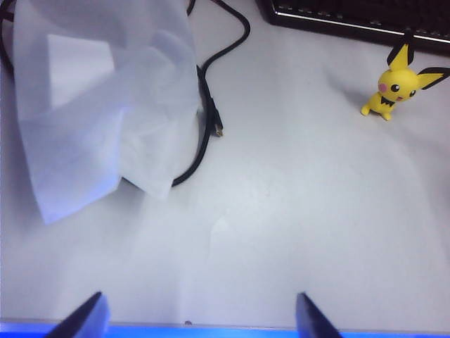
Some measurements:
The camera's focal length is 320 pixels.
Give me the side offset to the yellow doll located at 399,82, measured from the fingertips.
The left/right gap between the gripper fingers and the yellow doll located at 399,82 measures 15.0 centimeters to the right.
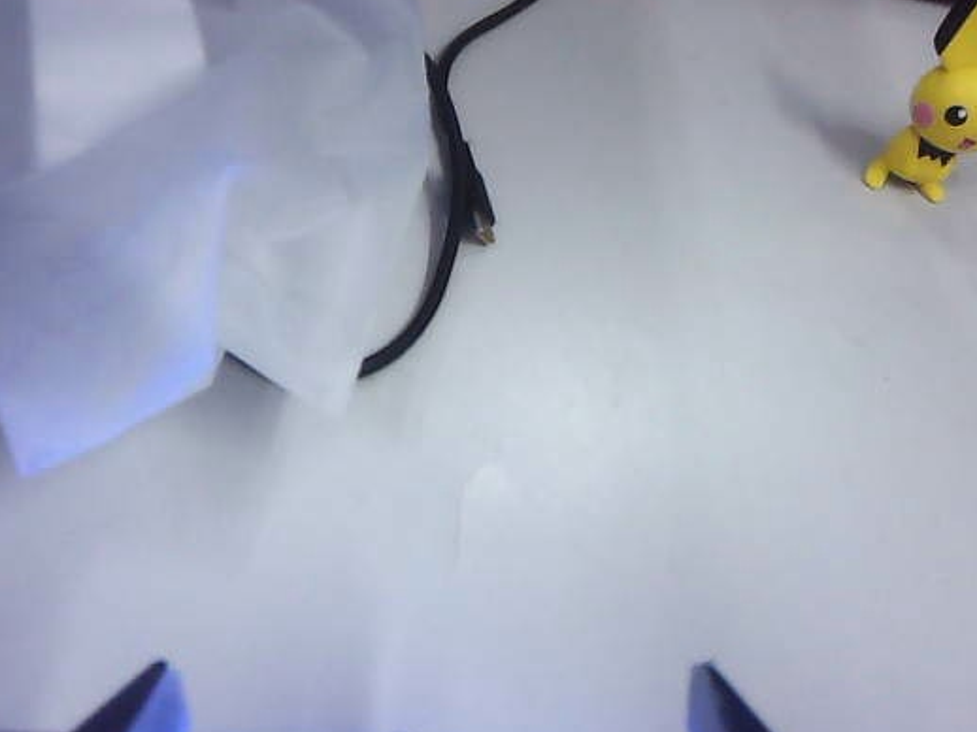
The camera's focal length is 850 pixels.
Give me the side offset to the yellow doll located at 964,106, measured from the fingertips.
The left/right gap between the gripper fingers and the yellow doll located at 964,106 measures 15.1 centimeters to the right.
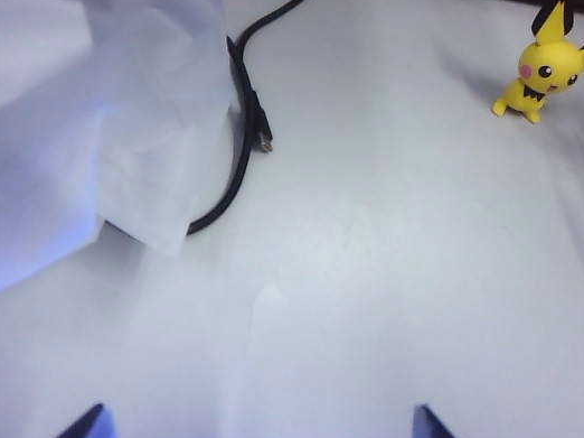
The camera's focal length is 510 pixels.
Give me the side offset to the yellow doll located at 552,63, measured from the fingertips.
The left/right gap between the gripper fingers and the yellow doll located at 552,63 measures 13.8 centimeters to the right.
